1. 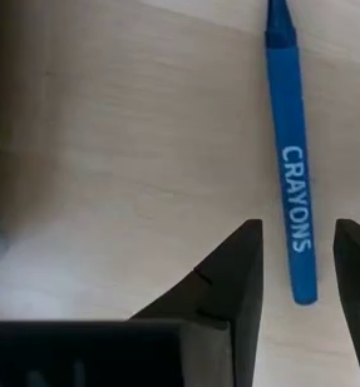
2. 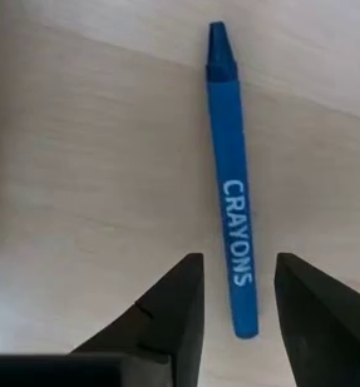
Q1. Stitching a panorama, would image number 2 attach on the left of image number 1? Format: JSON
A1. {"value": "no"}

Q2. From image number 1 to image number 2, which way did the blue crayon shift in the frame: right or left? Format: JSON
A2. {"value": "left"}

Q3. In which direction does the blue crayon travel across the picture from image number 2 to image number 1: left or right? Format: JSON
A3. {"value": "right"}

